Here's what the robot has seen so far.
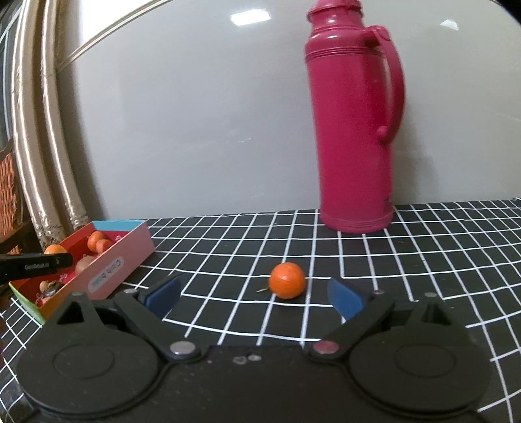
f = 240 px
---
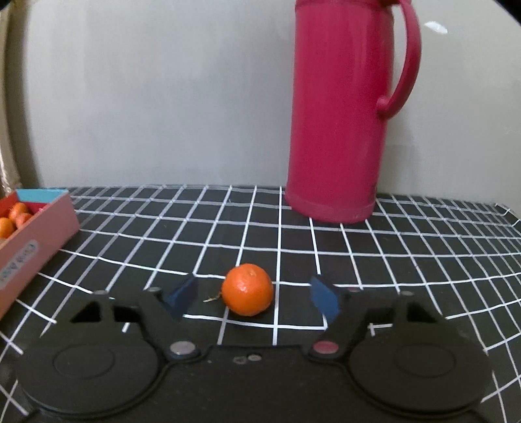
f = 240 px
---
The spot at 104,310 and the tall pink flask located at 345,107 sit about 0.270 meters from each other.
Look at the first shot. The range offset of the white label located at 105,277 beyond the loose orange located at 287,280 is 0.045 meters.
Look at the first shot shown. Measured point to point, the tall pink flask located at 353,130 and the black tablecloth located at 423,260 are 0.201 meters apart.
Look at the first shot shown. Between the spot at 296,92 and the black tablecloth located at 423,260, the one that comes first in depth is the black tablecloth located at 423,260.
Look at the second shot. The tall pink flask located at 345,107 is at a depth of 0.231 meters.
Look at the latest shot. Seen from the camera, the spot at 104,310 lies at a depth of 0.069 meters.
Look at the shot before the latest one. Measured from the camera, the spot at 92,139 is 0.565 meters away.
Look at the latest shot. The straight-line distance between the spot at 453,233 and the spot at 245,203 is 0.317 meters.
